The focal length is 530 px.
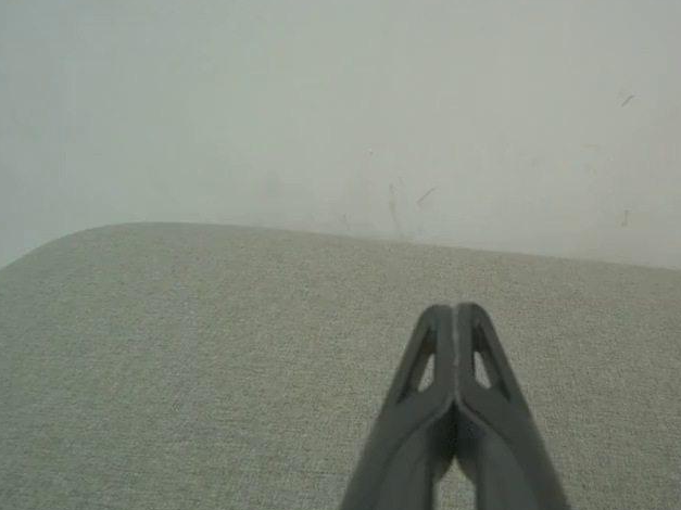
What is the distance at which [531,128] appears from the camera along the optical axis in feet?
1.73

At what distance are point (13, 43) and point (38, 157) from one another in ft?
0.42

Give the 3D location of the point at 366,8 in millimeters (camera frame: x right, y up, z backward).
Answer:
(24, 235, -516)

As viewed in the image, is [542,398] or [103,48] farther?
[103,48]

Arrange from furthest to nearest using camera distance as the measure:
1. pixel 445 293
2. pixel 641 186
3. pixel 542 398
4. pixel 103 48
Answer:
pixel 103 48 → pixel 641 186 → pixel 445 293 → pixel 542 398

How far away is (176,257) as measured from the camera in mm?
463

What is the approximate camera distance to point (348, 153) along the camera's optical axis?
0.60 meters

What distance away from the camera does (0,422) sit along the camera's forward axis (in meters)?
0.31

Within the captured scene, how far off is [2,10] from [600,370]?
0.66 metres

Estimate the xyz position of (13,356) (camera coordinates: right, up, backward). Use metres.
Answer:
(-0.186, -0.059, -0.361)

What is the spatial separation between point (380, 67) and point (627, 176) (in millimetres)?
282

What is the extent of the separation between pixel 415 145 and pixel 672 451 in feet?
1.34

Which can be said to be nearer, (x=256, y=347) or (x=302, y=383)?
(x=302, y=383)

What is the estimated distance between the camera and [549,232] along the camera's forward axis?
1.899 ft

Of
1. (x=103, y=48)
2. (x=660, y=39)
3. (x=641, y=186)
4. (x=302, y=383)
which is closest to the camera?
(x=302, y=383)

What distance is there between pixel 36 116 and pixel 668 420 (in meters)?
0.70

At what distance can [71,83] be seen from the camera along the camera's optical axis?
0.64m

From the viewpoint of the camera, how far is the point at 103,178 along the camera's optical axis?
697mm

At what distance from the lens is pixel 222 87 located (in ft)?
1.96

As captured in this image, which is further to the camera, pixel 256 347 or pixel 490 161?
pixel 490 161

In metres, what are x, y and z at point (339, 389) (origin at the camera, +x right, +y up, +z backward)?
(0.000, -0.072, -0.295)

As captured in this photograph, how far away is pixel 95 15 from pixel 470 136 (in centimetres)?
39.3

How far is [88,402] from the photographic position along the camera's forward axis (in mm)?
313
